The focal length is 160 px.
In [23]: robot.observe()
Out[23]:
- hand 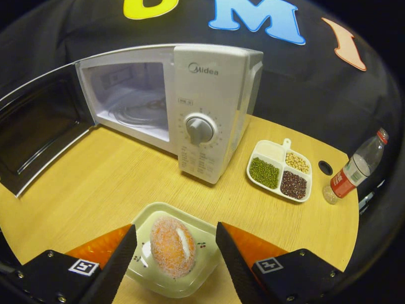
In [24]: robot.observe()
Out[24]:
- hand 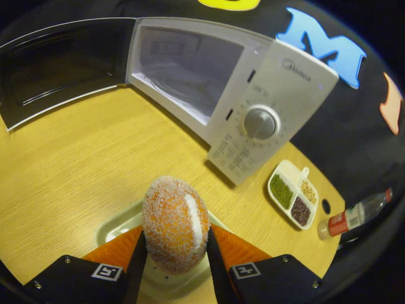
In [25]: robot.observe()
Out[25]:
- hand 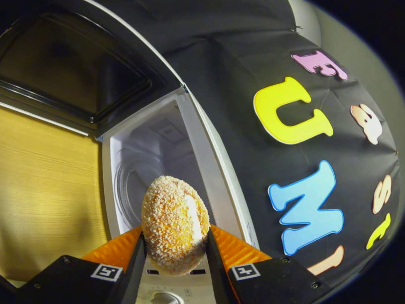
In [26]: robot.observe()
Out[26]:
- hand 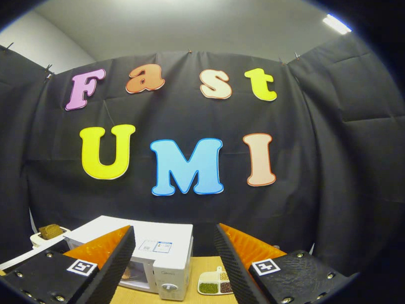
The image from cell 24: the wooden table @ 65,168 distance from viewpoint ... 166 mm
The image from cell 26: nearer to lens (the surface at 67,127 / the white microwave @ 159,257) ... The white microwave @ 159,257
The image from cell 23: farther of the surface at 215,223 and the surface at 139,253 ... The surface at 215,223
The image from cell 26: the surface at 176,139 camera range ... 738 mm
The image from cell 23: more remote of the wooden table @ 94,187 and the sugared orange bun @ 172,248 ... The wooden table
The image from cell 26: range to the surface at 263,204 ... 717 mm
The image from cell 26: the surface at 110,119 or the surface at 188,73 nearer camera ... The surface at 110,119
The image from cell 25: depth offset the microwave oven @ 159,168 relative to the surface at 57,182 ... 219 mm
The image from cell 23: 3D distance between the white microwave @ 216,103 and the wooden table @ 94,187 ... 265 mm
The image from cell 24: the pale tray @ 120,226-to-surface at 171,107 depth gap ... 150 mm
